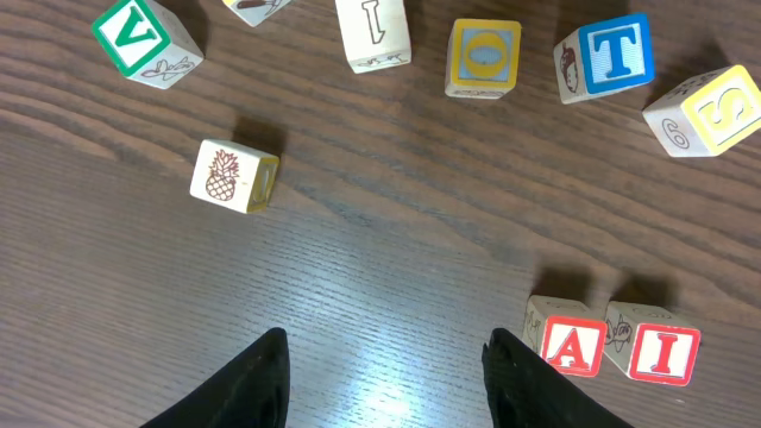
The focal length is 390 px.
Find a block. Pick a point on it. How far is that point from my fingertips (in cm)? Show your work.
Where the fingertips would meet: pixel (379, 351), depth ≈ 9.5 cm
Block: pixel (146, 42), depth ≈ 18.1 cm
Ahead = object depth - fingertip depth = 18.1 - 9.5 = 8.6 cm
Right of the fingertips ≈ -11.1 cm
Down from the fingertips ≈ -11.5 cm
Distance = √(ahead² + right² + down²) = √(8.6² + (-11.1)² + (-11.5)²) = 18.1 cm
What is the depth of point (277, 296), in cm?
22.7
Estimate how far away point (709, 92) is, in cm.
16.8
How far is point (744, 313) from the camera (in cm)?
21.1
